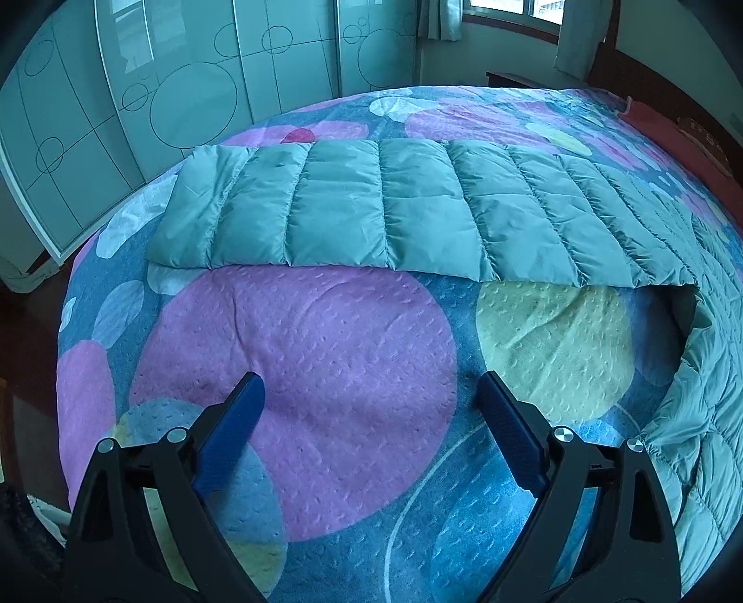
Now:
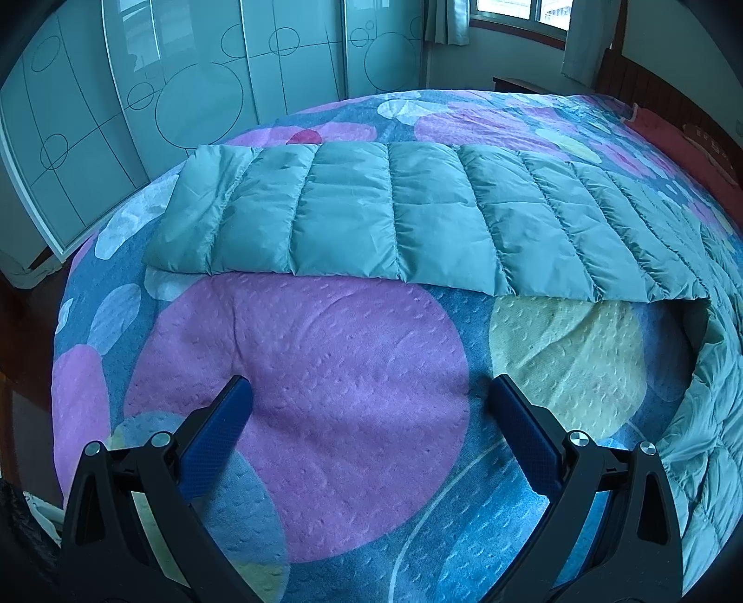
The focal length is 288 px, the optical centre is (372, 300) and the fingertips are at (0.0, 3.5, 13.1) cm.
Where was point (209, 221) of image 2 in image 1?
[208, 218]
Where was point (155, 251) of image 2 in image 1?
[157, 248]
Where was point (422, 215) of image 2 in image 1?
[410, 208]
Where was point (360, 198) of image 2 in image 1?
[351, 192]
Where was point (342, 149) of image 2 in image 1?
[334, 147]
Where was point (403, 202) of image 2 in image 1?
[392, 196]
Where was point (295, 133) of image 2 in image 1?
[289, 132]
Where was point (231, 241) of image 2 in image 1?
[230, 236]
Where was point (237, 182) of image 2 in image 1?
[234, 181]
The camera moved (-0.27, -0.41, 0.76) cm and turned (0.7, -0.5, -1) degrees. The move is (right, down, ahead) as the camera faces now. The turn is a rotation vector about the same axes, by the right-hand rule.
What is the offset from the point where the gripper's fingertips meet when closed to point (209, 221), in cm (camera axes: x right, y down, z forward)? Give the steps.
Match in image 1: (208, 218)
Lens distortion: too large to triangulate
Estimated depth: about 14.9 cm
Right of the camera: about -9.8 cm
Down from the camera: about -4.8 cm
Offset = (right, down, depth) - fingertips = (-9.8, -4.8, 14.9) - (0.0, 3.5, 13.1) = (-9.8, -8.3, 1.8) cm
Would closing now pinch that exact spot? no
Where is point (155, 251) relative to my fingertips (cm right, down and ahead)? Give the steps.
Match in image 1: (157, 248)
Lens distortion: too large to triangulate
Estimated depth: about 13.9 cm
Right of the camera: about -13.4 cm
Down from the camera: about -3.0 cm
Offset = (right, down, depth) - fingertips = (-13.4, -3.0, 13.9) - (0.0, 3.5, 13.1) = (-13.4, -6.5, 0.8) cm
Would closing now pinch that exact spot? no
